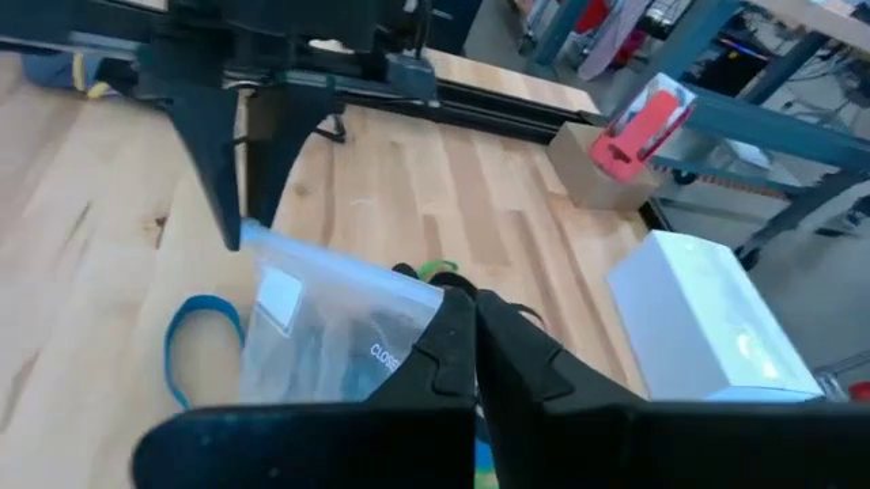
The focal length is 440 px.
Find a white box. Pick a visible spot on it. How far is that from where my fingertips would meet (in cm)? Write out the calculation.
Where the fingertips would meet: pixel (476, 318), depth: about 10.9 cm
White box: pixel (714, 351), depth: about 34.5 cm
Forward = object depth - fingertip depth = 34.5 - 10.9 = 23.6 cm
Right of the fingertips: about 21.0 cm
Down from the fingertips: about 6.7 cm
Distance = sqrt(forward^2 + right^2 + down^2) = sqrt(23.6^2 + 21.0^2 + 6.7^2) = 32.3 cm
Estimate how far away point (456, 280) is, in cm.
38.9
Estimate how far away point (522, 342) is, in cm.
7.7
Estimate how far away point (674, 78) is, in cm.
117.3
